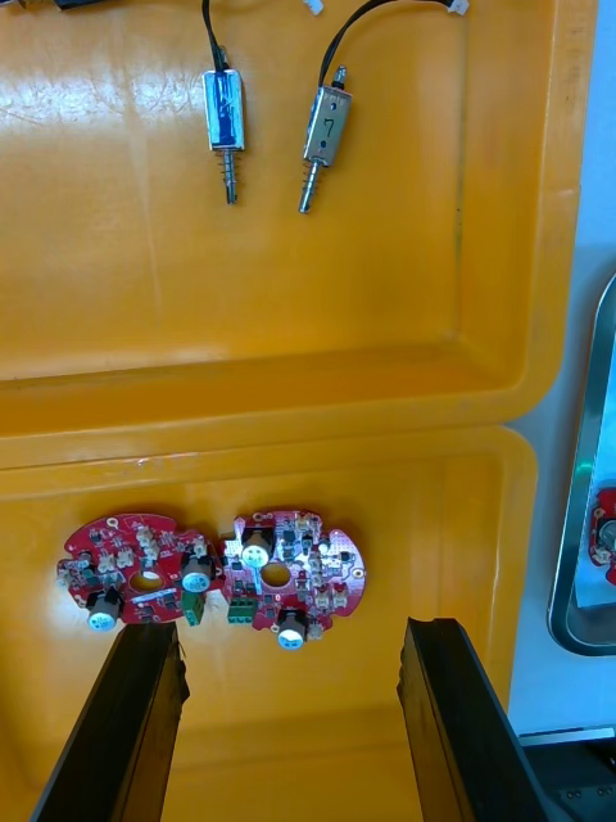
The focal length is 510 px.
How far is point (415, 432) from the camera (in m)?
0.216
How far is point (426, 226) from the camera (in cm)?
24.9
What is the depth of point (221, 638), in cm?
33.0
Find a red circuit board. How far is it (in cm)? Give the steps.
Position in the image: (144, 560)
Edges: (58, 568), (221, 568)
Size in pixels = 221 - 58 = 163 px
Real size ≈ 9.3 cm
Depth = focal length · real size / size in pixels = 510 · 9.3 / 163 = 29.1 cm
